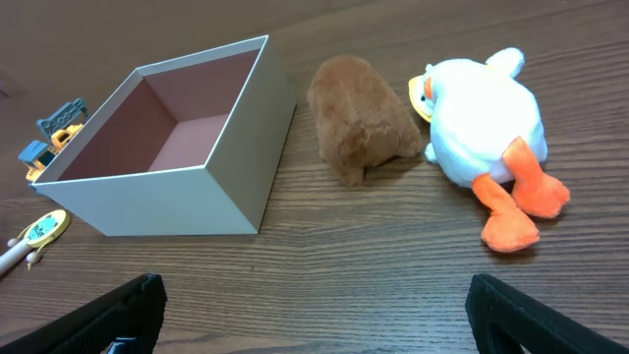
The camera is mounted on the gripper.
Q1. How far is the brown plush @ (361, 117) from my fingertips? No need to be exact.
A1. Close to 17 centimetres.

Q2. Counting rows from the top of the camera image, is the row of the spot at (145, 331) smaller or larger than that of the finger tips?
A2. The row number is larger for the spot at (145, 331).

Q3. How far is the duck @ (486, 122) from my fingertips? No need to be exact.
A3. Close to 18 centimetres.

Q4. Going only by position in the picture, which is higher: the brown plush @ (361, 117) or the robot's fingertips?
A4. In the picture, the brown plush @ (361, 117) appears higher than the robot's fingertips.

